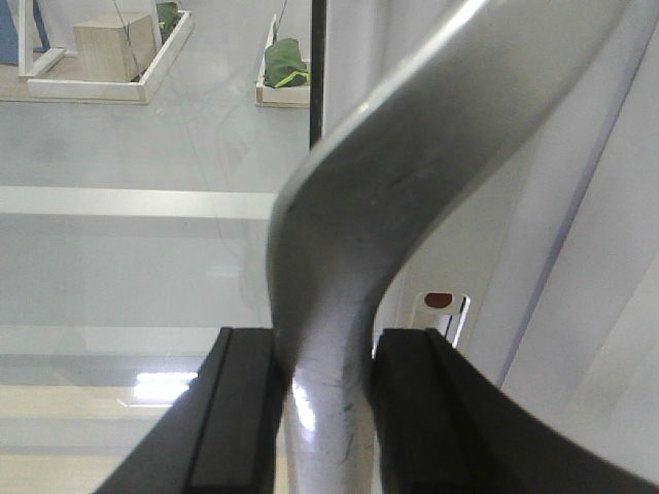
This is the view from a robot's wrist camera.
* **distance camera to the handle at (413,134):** 70 mm.
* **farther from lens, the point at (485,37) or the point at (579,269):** The point at (579,269).
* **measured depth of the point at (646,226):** 207 mm.
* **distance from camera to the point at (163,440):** 74 mm.
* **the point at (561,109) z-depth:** 206 mm.
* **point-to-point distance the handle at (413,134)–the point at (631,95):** 173 mm.
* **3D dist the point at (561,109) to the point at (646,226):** 58 mm.
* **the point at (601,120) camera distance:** 211 mm.
